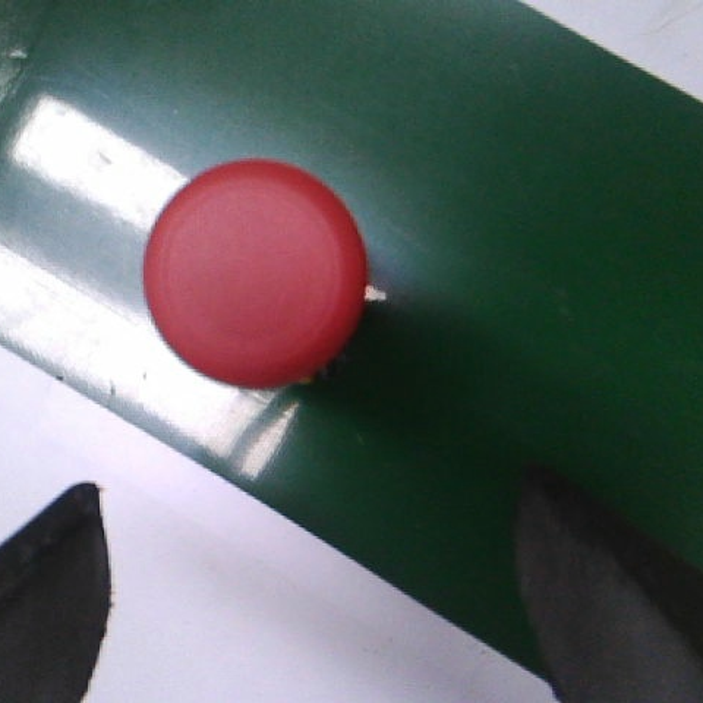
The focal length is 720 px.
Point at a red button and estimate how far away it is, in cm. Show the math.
Pixel: (257, 255)
Edges: (176, 195), (336, 354)
Span in pixels = √((336 - 176)² + (354 - 195)²) = 226 px
Actual span ≈ 3.3 cm
Depth = focal length × actual span / span in pixels = 720 × 3.3 / 226 = 10.5 cm
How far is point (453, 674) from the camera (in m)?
0.26
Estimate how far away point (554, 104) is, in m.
0.19
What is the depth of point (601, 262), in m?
0.19
